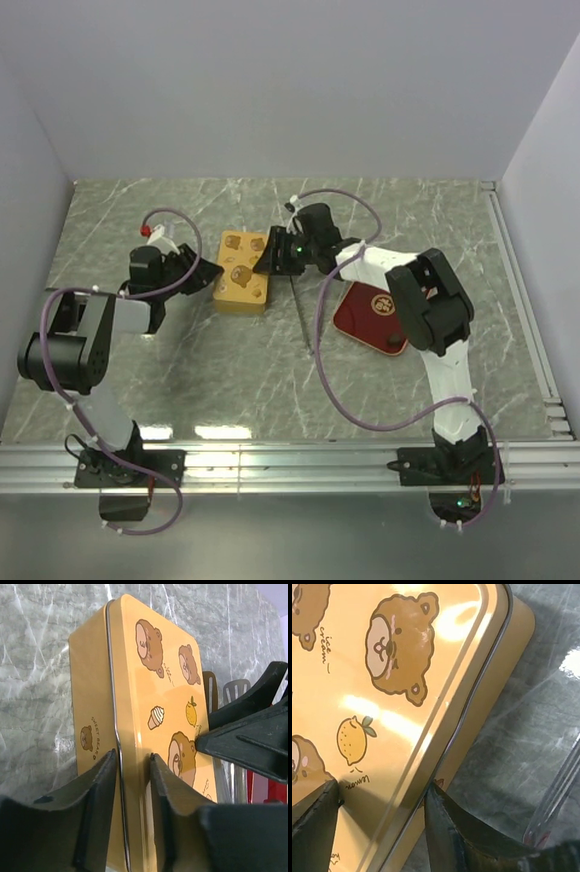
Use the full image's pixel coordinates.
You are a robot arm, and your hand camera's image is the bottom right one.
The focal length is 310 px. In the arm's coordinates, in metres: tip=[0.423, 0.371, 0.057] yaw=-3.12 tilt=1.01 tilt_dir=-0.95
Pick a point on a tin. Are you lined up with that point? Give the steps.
Tin: at (385, 665)
Spot straight below the gripper: (380, 788)
Offset right in the image ~ 0.018 m
Offset up in the image ~ 0.054 m
Image right, in the arm's axes = (cos(yaw), sin(yaw)) = (cos(-3.12), sin(-3.12)) = (-1.000, -0.022)
Image up, in the arm's axes = (-sin(yaw), cos(yaw)) = (0.022, -1.000)
Move = offset right * image right + offset up * image up = 0.018 * (-1.000, -0.022) + 0.054 * (0.022, -1.000) = (-0.017, -0.054) m
New position = tip + move = (0.423, 0.371) + (-0.017, -0.054) = (0.406, 0.317) m
Length of the move = sqrt((-0.017)**2 + (-0.054)**2) = 0.057 m
Lined up (within 0.02 m)? 0.057 >= 0.02, so no
